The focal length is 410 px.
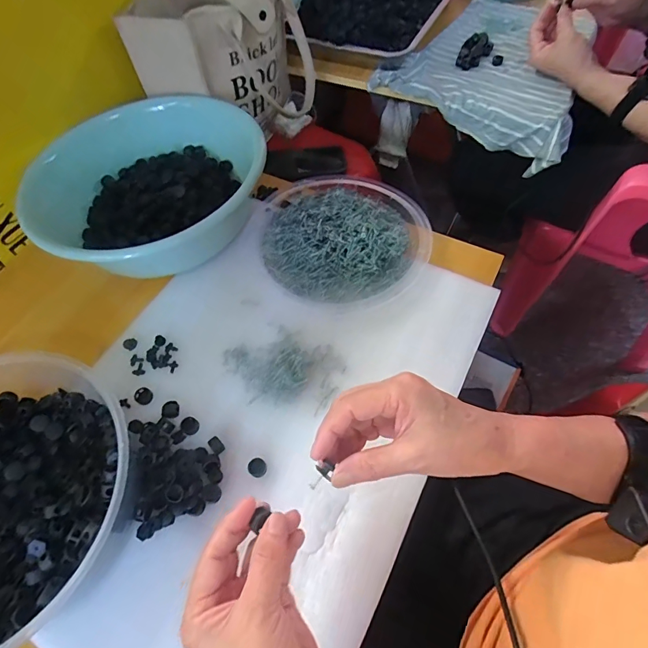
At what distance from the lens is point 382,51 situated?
659 mm

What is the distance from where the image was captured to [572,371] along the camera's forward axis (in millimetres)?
953

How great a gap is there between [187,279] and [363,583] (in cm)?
40.1

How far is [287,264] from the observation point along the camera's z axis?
53.2 cm

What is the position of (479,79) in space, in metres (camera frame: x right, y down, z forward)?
(0.248, -0.392, 0.654)

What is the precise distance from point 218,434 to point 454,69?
0.670m

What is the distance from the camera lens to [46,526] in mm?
336

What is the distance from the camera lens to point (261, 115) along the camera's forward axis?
0.698m

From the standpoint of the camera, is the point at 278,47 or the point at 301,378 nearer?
the point at 301,378

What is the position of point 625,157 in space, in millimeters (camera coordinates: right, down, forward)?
(449, -248, 609)

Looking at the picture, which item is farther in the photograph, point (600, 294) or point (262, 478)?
point (600, 294)

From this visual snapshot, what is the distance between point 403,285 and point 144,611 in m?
0.424

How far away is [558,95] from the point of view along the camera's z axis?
626mm

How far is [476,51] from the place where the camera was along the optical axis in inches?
26.71

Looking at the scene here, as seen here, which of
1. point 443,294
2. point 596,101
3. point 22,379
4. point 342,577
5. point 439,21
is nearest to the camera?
point 342,577

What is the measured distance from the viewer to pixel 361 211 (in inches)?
21.31

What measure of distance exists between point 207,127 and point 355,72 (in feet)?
0.971

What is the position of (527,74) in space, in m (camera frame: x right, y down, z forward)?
(0.322, -0.395, 0.646)

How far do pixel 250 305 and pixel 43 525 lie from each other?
296mm

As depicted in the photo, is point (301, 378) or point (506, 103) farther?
point (506, 103)

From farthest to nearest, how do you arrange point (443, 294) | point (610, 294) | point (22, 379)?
point (610, 294), point (443, 294), point (22, 379)

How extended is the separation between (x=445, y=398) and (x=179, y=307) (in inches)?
14.11

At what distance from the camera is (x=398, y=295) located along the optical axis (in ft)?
1.660
